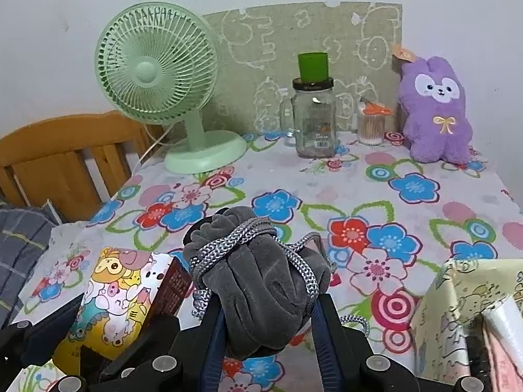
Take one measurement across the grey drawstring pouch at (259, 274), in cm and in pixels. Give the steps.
Physical span ≈ 5.6 cm
Edges: (225, 208), (292, 336)
Span in pixels = √((292 - 225)² + (336 - 208)²) = 144 px
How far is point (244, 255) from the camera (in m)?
0.116
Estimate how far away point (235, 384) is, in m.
0.250
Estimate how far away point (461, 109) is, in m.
0.477
